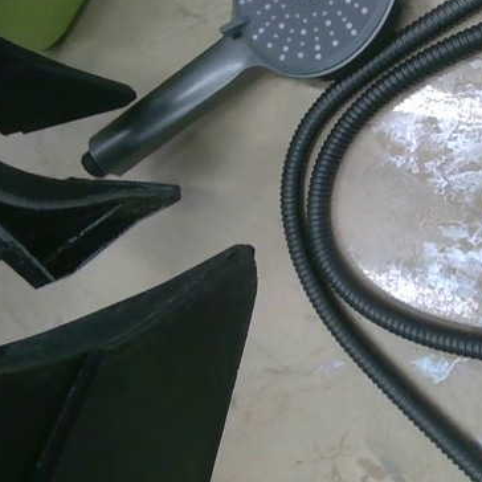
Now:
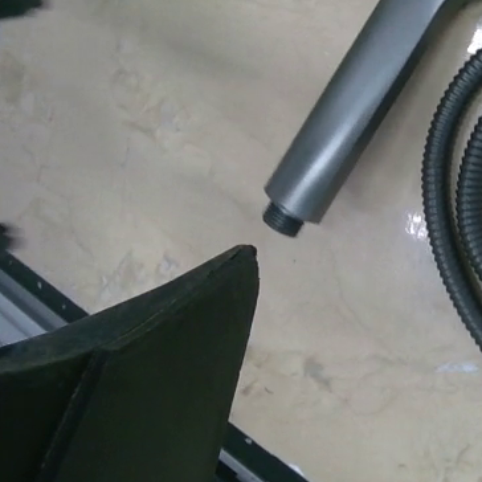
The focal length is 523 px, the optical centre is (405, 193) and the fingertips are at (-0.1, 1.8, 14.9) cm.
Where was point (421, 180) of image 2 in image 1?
[281, 214]
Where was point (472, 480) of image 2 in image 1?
[352, 461]
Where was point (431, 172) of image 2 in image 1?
[288, 206]
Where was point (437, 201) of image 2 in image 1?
[295, 229]
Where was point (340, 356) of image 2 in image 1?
[240, 375]
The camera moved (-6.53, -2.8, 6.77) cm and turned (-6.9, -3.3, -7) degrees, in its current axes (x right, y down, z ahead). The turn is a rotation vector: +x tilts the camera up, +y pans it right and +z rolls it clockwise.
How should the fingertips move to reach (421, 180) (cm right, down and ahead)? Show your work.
In image 1: (281, 214)
Lens distortion: small
Corrected for the turn = (281, 214) rotated by (6.9, 3.3, 7) degrees = (314, 138)
Disparity in x = 314 - 421 = -107 px
Pixels from centre = 314 - 405 = -91 px
Depth = (focal length * move right - pixels from centre * move ahead) / disparity = (523 * (-6.53) - (-91) * 6.77) / (-107) = (-3415.19 - (-616.07)) / (-107) = -2799.12 / (-107) = 26.2 cm
Right of the camera = (x - centre x) * depth / focal length = (421 - 405) * 26.2 / 523 = 0.8 cm
Down from the camera = (y - centre y) * depth / focal length = (180 - 193) * 26.2 / 523 = -0.7 cm
Offset = (right, down, depth) - fingertips = (0.8, -0.7, 26.2) - (-0.1, 1.8, 14.9) = (0.9, -2.5, 11.3) cm
Is that point where the fingertips would close? no
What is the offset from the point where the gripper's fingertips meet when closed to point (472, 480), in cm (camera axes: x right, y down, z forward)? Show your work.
In image 1: (352, 461)
Lens distortion: small
Corrected for the turn = (352, 461) rotated by (6.9, 3.3, 7) degrees = (357, 379)
Disparity in x = 357 - 472 = -115 px
Pixels from centre = 357 - 405 = -48 px
Depth = (focal length * move right - pixels from centre * move ahead) / disparity = (523 * (-6.53) - (-48) * 6.77) / (-115) = (-3415.19 - (-324.96)) / (-115) = -3090.23 / (-115) = 26.9 cm
Right of the camera ≈ 3.5 cm
Down from the camera ≈ 14.9 cm
Offset = (right, down, depth) - fingertips = (3.5, 14.9, 26.9) - (-0.1, 1.8, 14.9) = (3.6, 13.1, 12.0) cm
Is that point where the fingertips would close? no
